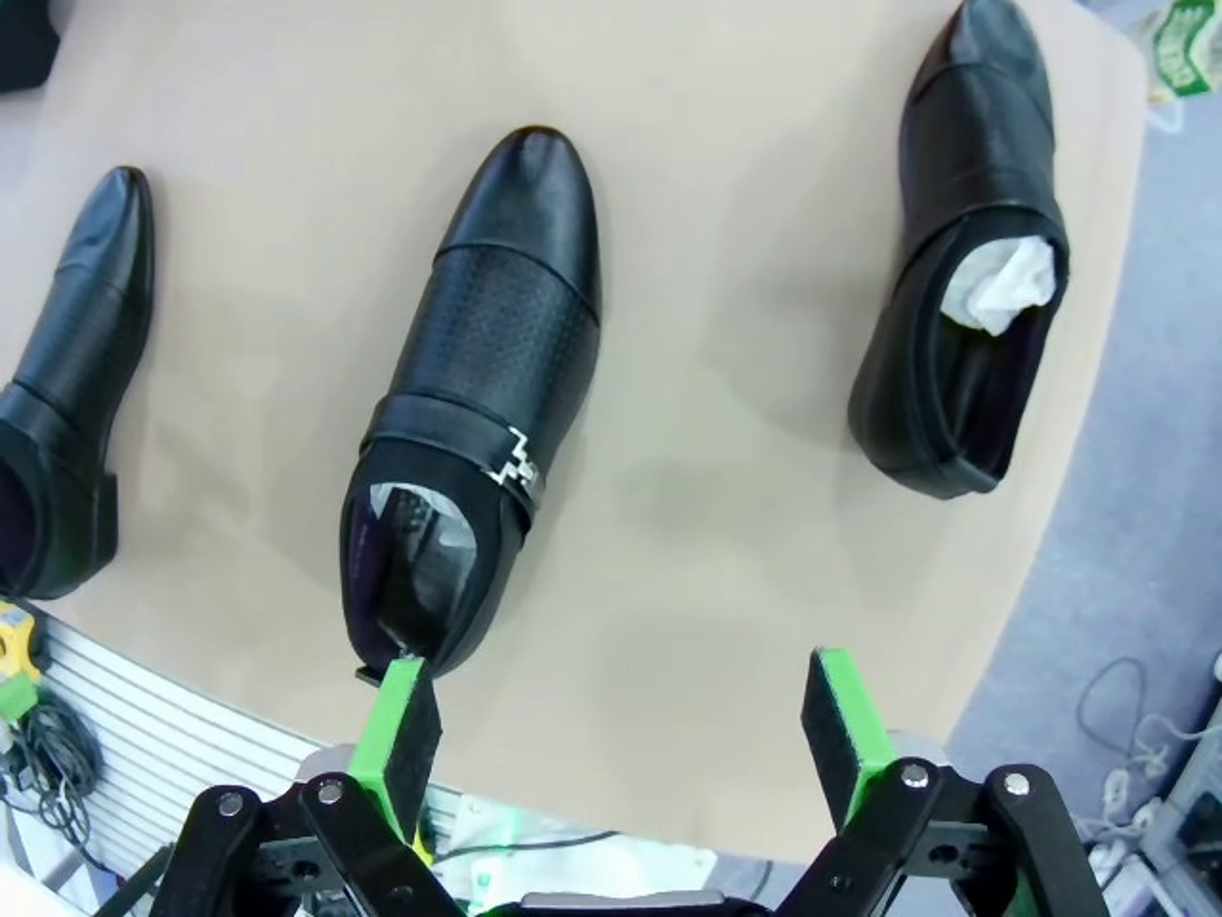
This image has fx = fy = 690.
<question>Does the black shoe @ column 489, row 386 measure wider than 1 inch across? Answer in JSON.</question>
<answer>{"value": true}</answer>
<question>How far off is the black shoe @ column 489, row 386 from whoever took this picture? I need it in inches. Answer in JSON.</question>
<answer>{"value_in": 11.4}</answer>
